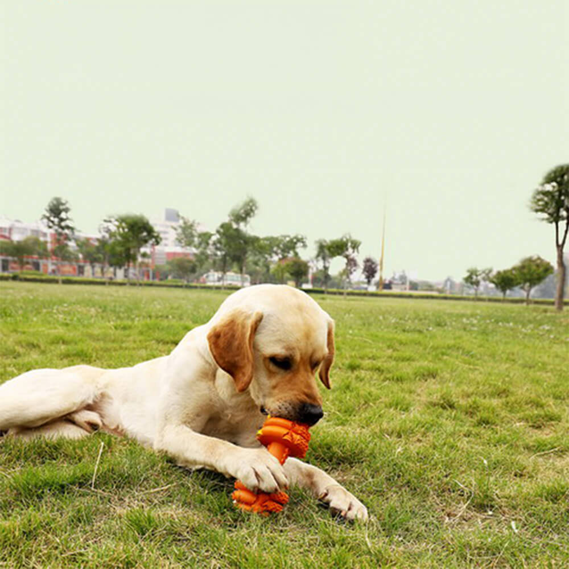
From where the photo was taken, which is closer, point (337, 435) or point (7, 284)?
point (337, 435)

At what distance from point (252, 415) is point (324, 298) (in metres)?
30.5

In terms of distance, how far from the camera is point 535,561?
1885 mm

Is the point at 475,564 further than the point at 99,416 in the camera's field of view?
No

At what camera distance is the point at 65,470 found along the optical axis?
8.08ft

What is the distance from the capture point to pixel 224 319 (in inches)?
102

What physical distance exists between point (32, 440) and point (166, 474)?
1072mm

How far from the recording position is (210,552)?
1827 mm

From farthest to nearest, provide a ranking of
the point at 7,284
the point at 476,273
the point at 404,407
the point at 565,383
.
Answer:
1. the point at 476,273
2. the point at 7,284
3. the point at 565,383
4. the point at 404,407

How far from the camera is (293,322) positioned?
98.9 inches

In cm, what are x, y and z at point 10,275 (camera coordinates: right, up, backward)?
(-3177, 102, -5062)

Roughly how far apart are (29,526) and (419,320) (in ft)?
42.8

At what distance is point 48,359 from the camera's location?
5.55 m

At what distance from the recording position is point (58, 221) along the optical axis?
4897cm

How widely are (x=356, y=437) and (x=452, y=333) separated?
25.5ft

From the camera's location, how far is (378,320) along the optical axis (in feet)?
42.8

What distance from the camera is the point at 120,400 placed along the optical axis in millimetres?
3379

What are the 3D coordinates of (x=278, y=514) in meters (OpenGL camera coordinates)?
(-0.03, -1.16, -2.19)

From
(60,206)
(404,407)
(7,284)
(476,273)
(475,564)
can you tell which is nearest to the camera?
(475,564)

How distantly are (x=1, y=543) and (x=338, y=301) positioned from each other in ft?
88.6

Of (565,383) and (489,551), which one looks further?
(565,383)

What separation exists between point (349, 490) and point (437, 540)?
25.2 inches

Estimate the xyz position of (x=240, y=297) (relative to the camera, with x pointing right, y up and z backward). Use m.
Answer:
(-0.28, -0.09, -2.86)
